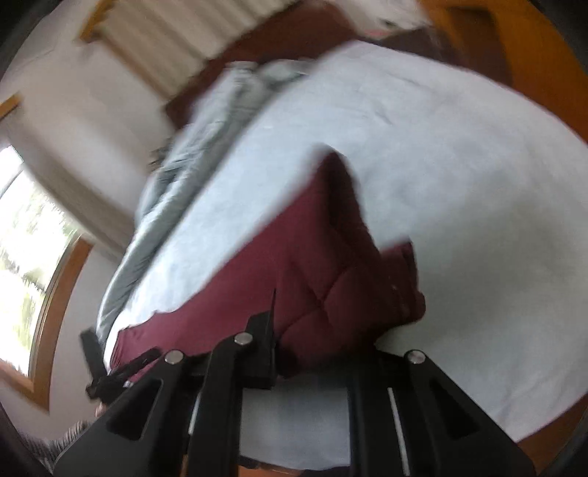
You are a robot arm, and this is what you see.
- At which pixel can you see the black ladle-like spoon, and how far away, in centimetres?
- I don't see the black ladle-like spoon anywhere in the frame.
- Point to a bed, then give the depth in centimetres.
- [441, 146], 26.0 cm
